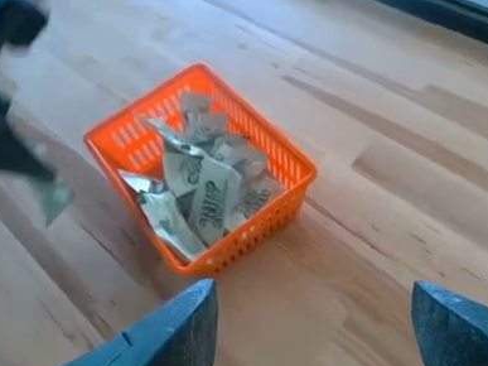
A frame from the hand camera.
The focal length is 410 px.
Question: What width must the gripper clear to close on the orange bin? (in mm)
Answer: approximately 113 mm

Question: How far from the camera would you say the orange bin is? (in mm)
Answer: approximately 332 mm

